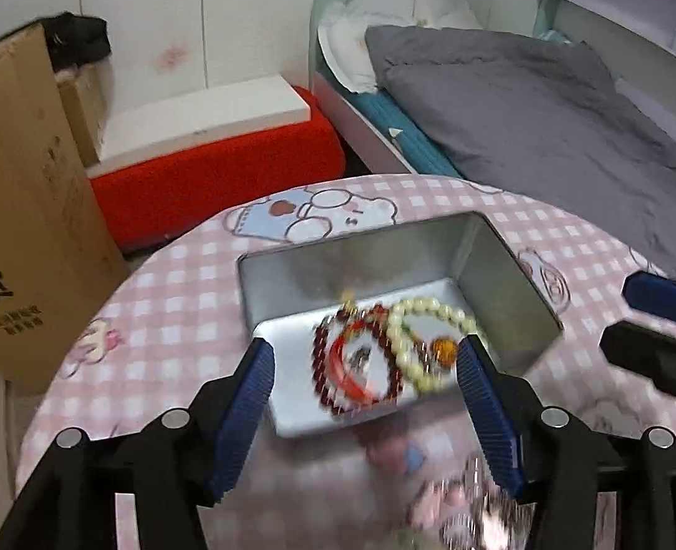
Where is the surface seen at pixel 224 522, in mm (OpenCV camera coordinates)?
(-60, 127, 162)

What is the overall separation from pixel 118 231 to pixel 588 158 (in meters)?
1.282

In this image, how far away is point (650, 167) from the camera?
755mm

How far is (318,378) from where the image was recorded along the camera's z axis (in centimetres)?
21.4

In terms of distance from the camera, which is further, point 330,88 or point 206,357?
point 330,88

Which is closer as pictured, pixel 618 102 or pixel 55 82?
pixel 55 82

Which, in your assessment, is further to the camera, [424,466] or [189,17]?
[189,17]

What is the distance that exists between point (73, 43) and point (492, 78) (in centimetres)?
117.0

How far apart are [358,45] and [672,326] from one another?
1.162 meters

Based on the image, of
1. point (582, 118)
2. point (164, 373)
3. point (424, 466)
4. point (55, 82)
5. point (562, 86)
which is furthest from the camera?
point (562, 86)

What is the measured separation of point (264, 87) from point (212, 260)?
3.529 ft

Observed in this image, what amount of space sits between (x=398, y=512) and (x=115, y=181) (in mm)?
1025

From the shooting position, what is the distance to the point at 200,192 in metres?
1.043

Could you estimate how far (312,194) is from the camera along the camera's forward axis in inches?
12.40

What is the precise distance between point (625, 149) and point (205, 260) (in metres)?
1.076

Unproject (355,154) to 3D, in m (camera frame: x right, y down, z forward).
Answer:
(0.054, -0.393, 1.221)

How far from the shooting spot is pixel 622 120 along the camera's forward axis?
91.2 cm

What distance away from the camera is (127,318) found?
235mm

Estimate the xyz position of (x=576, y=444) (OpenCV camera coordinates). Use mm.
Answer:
(47, 36, 62)

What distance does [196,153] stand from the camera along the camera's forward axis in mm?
964

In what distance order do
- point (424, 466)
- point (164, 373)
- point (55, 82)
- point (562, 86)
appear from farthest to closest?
point (562, 86) → point (55, 82) → point (164, 373) → point (424, 466)

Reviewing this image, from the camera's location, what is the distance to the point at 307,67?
1251 mm

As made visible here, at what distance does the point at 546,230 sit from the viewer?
308mm
